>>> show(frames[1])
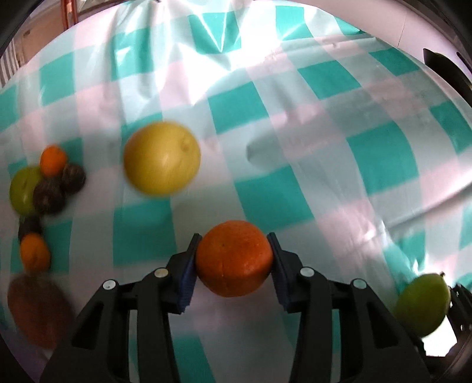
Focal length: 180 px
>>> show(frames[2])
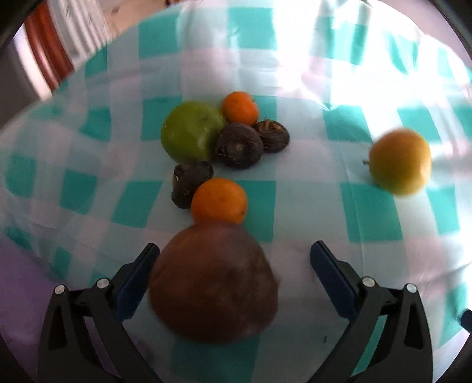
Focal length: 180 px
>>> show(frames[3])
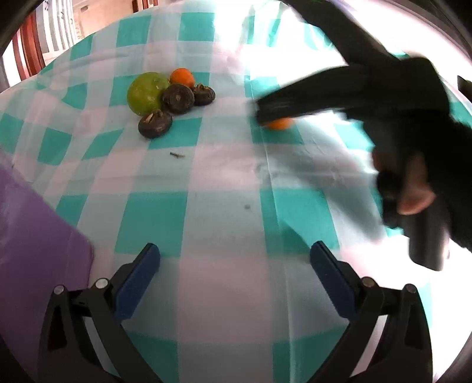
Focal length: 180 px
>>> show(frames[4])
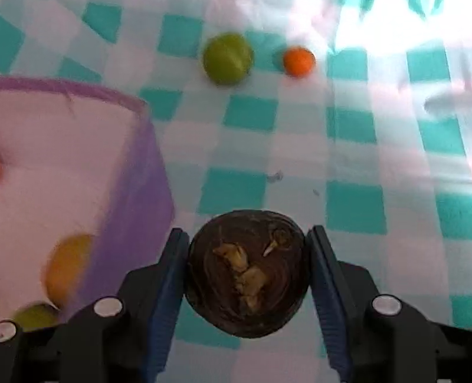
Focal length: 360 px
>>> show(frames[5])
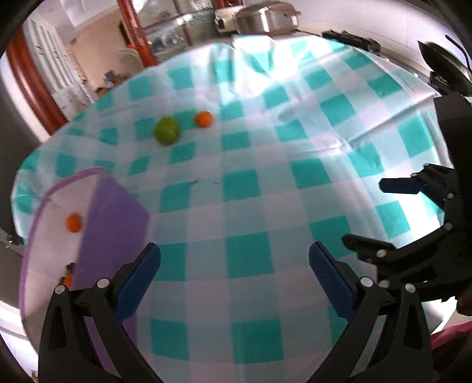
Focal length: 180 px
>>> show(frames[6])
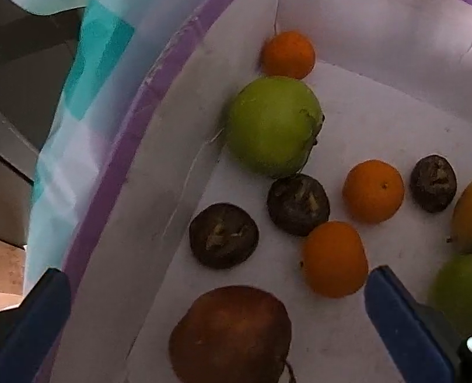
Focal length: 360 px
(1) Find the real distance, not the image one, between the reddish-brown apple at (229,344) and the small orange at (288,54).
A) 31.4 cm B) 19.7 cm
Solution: B
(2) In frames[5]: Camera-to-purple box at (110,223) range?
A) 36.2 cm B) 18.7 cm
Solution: B
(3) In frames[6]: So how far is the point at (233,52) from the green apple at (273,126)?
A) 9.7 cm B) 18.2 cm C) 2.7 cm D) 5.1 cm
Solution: D
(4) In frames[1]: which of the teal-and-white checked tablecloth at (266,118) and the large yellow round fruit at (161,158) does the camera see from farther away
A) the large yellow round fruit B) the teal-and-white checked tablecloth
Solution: B
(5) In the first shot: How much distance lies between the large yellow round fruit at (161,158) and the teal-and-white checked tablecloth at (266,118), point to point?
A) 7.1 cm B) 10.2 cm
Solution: B
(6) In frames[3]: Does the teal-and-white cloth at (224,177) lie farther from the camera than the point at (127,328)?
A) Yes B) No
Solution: A
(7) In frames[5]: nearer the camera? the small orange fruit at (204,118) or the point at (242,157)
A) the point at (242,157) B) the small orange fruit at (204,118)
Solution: A
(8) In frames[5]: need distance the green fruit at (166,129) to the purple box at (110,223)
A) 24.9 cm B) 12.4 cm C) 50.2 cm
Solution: A
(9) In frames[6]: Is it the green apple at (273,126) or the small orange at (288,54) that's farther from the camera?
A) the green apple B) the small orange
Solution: B
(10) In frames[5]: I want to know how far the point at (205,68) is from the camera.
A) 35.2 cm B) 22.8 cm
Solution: A
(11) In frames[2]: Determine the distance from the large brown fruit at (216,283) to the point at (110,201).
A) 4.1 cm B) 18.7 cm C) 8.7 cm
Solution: B
